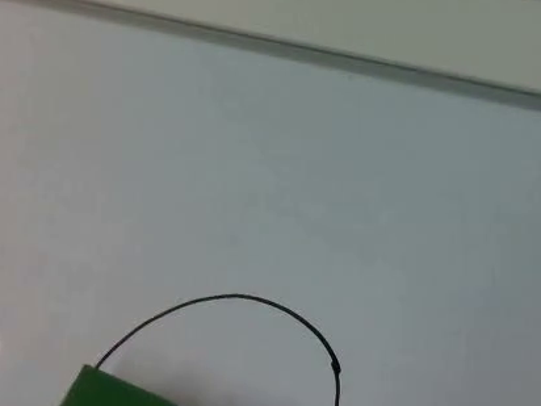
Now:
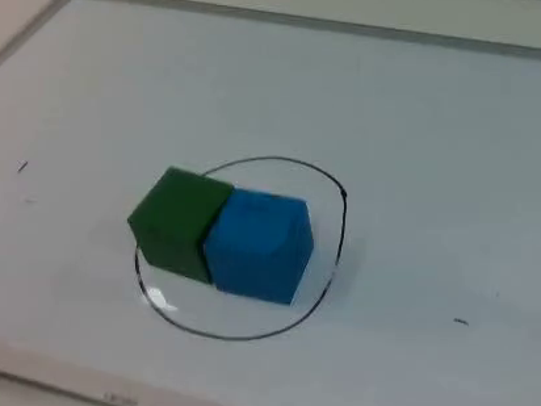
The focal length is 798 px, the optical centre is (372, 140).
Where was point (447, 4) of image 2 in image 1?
[471, 22]
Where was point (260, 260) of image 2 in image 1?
out of view
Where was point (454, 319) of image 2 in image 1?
out of view
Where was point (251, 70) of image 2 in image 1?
[213, 132]
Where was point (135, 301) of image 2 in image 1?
out of view
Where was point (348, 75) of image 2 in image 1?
[342, 143]
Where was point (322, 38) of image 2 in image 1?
[307, 80]
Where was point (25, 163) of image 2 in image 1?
out of view
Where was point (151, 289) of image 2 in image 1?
out of view
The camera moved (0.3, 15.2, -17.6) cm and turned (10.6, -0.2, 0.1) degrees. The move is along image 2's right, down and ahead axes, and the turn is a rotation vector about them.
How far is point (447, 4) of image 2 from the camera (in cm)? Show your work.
Match in image 1: (471, 22)
Lens distortion: small
With the camera's turn undone = (471, 22) rotated by (-10.6, 0.2, -0.1) degrees = (473, 170)
Shift in y = 170 - 4 = 166 px
Pixels from centre = 170 - 140 = 30 px
Depth = (focal length · move down - pixels from centre · move ahead) / shift = (798 · 15.2 - 30 · (-17.6)) / 166 = (12129.6 - (-528)) / 166 = 12657.6 / 166 = 76.3 cm
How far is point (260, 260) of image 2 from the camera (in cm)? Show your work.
Match in image 1: out of view, so can't triangulate
Depth ≈ 48.0 cm
